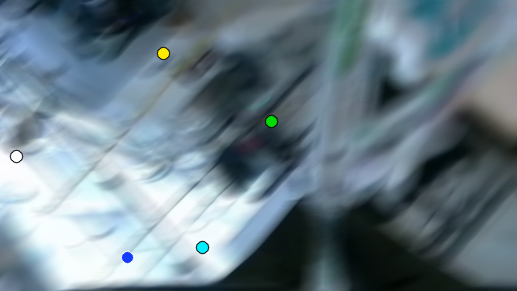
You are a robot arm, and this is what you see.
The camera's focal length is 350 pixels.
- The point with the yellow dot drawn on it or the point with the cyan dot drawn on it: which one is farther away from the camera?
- The point with the yellow dot drawn on it
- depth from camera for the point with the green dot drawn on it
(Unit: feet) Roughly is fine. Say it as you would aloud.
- Eleven feet
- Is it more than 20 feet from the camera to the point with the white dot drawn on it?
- Nope
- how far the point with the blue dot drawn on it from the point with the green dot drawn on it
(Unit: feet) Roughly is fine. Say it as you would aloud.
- Six feet
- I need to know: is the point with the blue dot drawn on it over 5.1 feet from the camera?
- Yep
